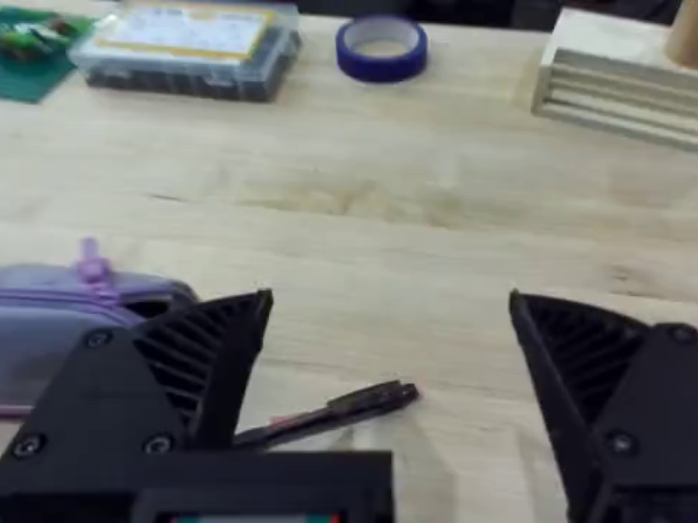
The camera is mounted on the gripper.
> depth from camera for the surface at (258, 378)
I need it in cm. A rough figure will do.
34 centimetres
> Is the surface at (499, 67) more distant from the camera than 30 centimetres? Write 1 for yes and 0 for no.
1
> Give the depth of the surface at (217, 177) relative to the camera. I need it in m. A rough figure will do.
0.46 metres
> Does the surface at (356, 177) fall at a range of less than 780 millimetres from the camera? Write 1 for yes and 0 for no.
1
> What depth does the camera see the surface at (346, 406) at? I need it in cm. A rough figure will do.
32 centimetres
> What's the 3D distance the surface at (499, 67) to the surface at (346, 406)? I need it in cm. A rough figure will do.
41 centimetres
